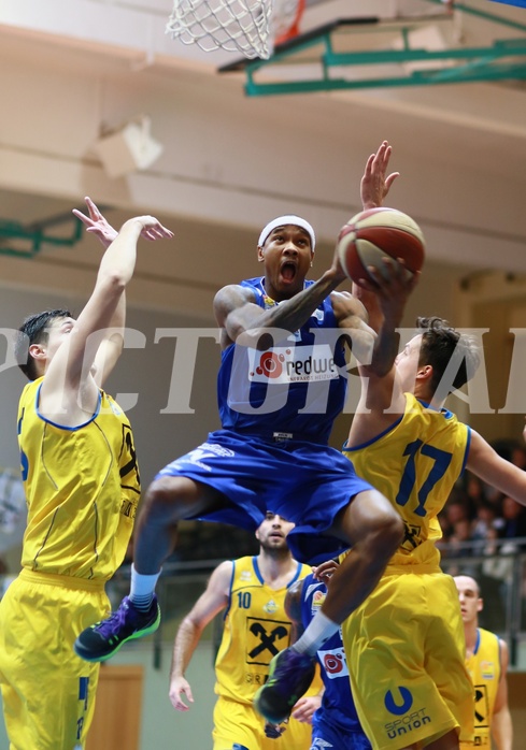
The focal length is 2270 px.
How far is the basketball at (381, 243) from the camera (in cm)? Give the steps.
Edge pixels: (337, 247), (425, 247)
Actual size ≈ 34.5 cm
Apparent size = 425 - 337 = 88 px
Distance from the camera = focal length * actual size / apparent size = 2270 * 34.5 / 88 = 889.9 cm
